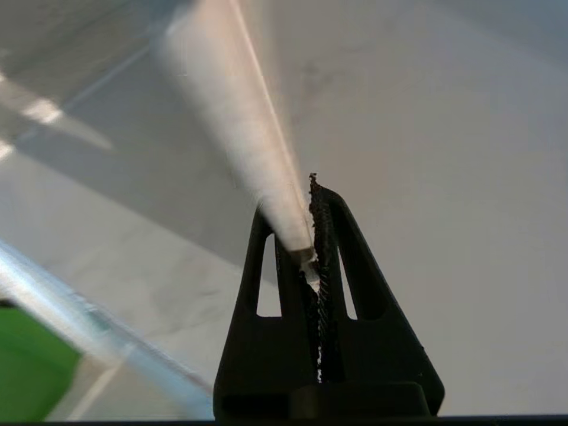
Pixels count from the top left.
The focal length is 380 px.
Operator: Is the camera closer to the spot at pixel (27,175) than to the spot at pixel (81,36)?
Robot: Yes
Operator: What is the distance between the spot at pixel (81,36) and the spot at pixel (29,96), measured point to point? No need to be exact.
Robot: 6 cm
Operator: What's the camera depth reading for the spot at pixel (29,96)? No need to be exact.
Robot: 26 cm
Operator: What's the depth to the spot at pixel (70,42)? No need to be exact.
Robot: 27 cm
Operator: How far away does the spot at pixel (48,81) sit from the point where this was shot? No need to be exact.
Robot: 26 cm
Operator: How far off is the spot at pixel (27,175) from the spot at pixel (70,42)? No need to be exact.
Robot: 11 cm
